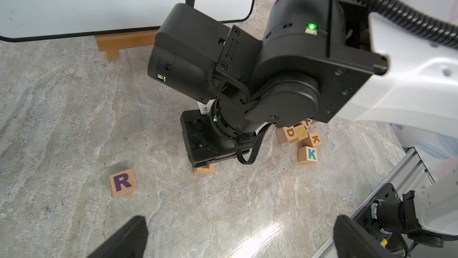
[INFO] alignment offset from the gripper's centerline to the wooden stand near <133, 39> (cm; use signs: + is right and up): [-17.9, +4.0]
[INFO] the block near <123, 180> left/right of gripper: left
[INFO] the block near <123, 180> depth along approach from the fingertips (cm): 14.4
